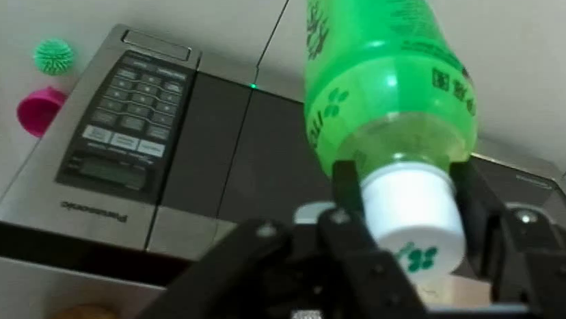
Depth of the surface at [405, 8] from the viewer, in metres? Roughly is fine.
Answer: I'd say 0.19 metres.
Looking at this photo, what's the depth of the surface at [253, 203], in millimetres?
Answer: Approximately 390 millimetres.
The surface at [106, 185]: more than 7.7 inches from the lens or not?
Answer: yes
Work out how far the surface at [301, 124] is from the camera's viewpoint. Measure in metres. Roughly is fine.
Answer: Depth: 0.50 metres.
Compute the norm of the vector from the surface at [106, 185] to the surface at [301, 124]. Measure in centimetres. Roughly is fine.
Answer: Best guess: 21 centimetres.
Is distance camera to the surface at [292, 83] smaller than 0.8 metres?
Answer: yes
